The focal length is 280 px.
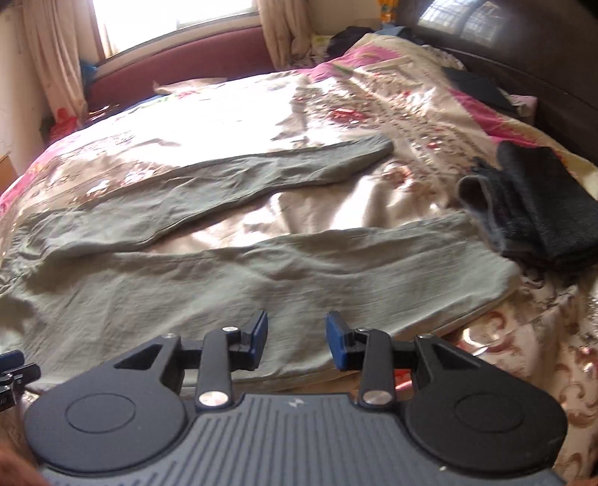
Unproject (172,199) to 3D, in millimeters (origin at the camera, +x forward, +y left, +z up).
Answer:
(392, 188, 81)

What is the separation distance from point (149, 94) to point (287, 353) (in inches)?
92.73

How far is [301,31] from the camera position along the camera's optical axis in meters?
1.639

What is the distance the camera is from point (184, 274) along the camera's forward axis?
28.1 centimetres

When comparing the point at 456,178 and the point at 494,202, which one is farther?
the point at 456,178

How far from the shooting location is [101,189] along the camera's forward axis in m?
0.474

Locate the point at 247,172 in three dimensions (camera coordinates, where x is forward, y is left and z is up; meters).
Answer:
(0.412, 0.074, 0.123)

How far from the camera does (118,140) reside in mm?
708

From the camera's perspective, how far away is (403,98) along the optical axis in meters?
0.570

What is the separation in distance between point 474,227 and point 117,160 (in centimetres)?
74.8

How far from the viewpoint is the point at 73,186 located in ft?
1.719

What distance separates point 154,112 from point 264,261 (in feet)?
3.190

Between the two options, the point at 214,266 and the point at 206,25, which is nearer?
the point at 214,266

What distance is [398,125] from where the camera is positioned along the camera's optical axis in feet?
1.669

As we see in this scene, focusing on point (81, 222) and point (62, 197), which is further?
point (62, 197)

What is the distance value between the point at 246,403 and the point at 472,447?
49 mm

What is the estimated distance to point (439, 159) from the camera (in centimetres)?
37.6

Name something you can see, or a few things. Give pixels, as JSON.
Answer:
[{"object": "dark headboard", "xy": [523, 37]}]
